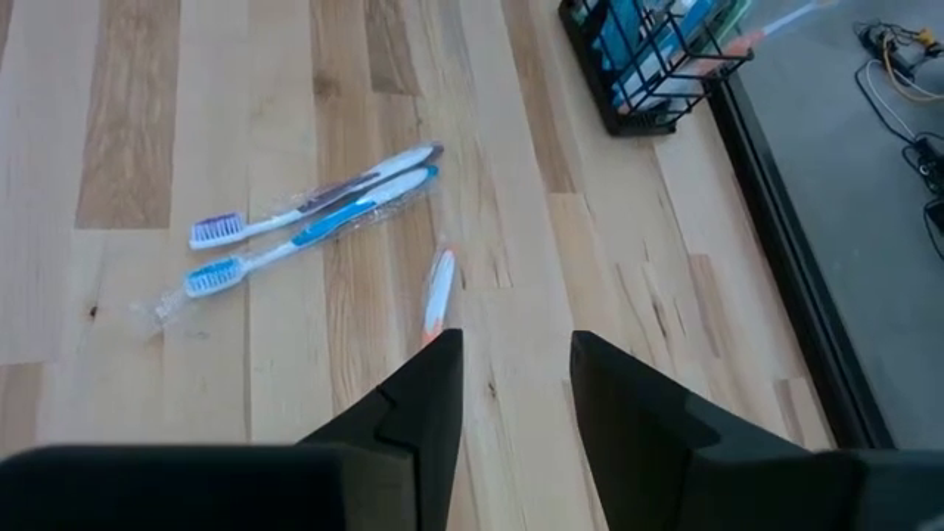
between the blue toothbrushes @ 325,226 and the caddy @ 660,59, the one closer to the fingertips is the blue toothbrushes.
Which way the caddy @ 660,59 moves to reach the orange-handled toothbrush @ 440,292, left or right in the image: left.
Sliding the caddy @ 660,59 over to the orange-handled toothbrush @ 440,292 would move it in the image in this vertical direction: down.
